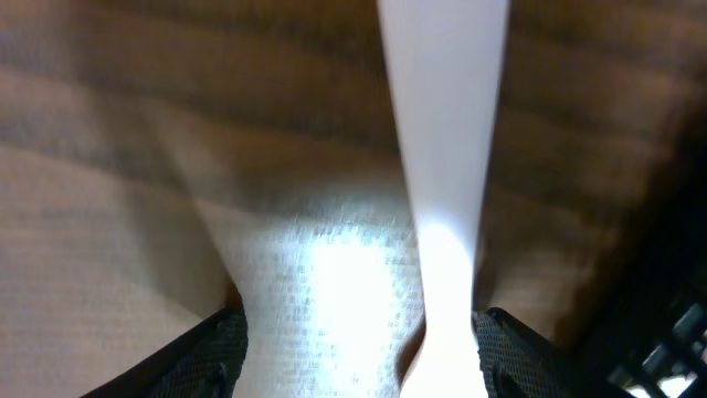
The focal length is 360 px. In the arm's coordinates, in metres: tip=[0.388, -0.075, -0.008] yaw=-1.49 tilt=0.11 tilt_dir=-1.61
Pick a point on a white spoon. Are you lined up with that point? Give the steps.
White spoon: at (443, 33)
Going straight down, the gripper lands at: (351, 316)
Gap right in the image ≈ 0.017 m
Gap up in the image ≈ 0.071 m
Image right, in the arm's axes = (cos(yaw), sin(yaw)) = (cos(-1.49), sin(-1.49)) = (0.081, -0.997)
Image up, in the arm's axes = (-sin(yaw), cos(yaw)) = (0.997, 0.081)
Move = gap right * image right + gap up * image up = 0.017 * (0.081, -0.997) + 0.071 * (0.997, 0.081) = (0.072, -0.011) m
Target = tip + move = (0.388, -0.075) + (0.072, -0.011) = (0.460, -0.086) m
Distance to move = sqrt(0.072^2 + (-0.011)^2) = 0.073 m
Lined up (within 0.02 m)? 0.073 >= 0.02, so no
